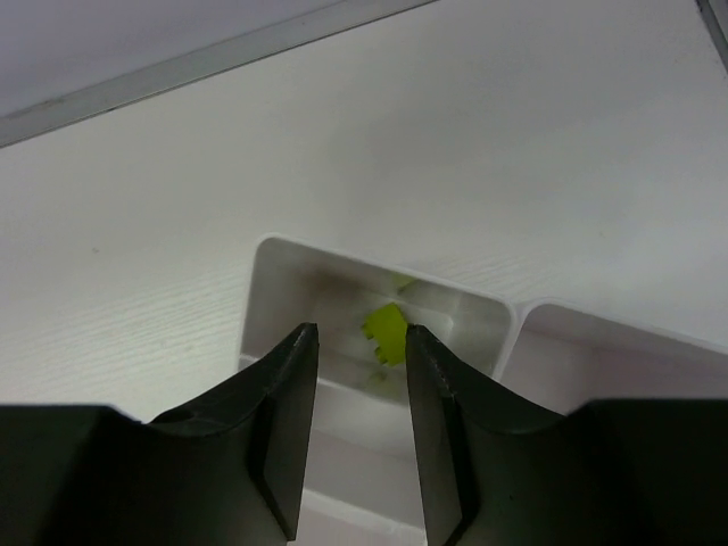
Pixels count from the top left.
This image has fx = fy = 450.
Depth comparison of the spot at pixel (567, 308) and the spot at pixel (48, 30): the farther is the spot at pixel (48, 30).
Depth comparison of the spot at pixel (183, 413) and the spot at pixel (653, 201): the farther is the spot at pixel (653, 201).
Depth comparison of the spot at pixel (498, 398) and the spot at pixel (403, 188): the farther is the spot at pixel (403, 188).
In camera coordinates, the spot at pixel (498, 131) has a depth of 29.4 centimeters.
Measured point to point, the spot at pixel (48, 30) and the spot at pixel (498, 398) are 32.3 centimeters apart.
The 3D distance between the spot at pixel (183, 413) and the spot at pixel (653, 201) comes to 31.1 centimeters.
